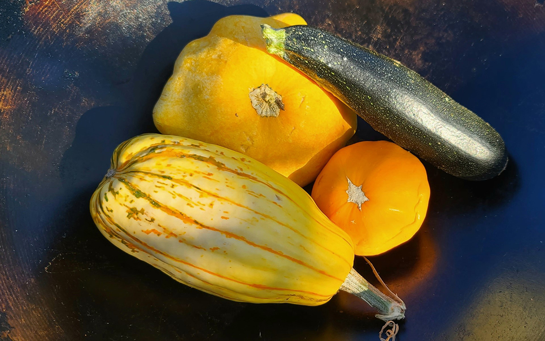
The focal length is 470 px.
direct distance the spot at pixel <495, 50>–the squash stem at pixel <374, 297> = 8.6 inches
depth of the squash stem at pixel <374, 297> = 13.2 inches
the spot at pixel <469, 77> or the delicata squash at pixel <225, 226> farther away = the spot at pixel <469, 77>
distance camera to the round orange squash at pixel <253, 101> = 13.4 inches
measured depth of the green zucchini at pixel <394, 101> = 13.0 inches
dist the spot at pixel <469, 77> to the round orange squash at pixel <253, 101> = 7.1 inches
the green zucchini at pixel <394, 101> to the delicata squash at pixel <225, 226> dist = 5.9 inches
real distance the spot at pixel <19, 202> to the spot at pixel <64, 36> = 5.3 inches
